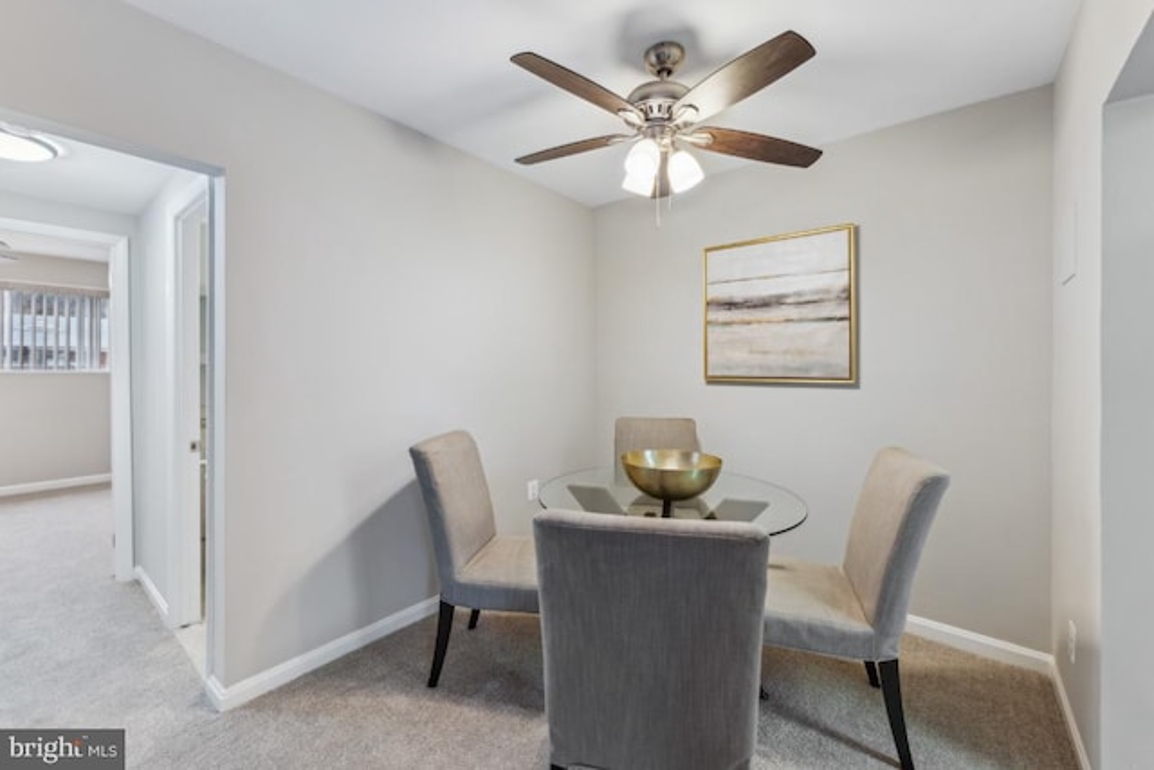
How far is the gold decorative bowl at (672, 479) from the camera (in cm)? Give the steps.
Opposite edges: (622, 464), (723, 464)
Physical size ≈ 35.5 cm
Size in pixels = 723 − 622 = 101 px
Focal length ≈ 500 px
Depth = focal length × physical size ÷ size in pixels = 500 × 35.5 ÷ 101 = 175.7 cm
